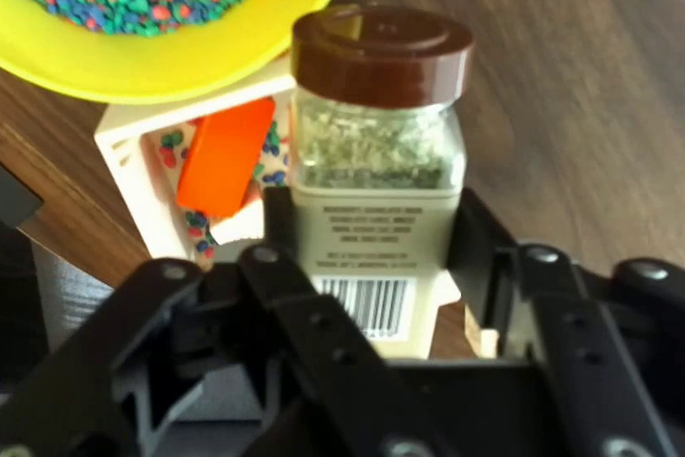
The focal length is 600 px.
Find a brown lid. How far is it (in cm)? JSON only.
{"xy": [382, 56], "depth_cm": 13.5}
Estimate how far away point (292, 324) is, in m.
0.095
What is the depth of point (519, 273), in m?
0.119
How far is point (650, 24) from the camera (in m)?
0.295
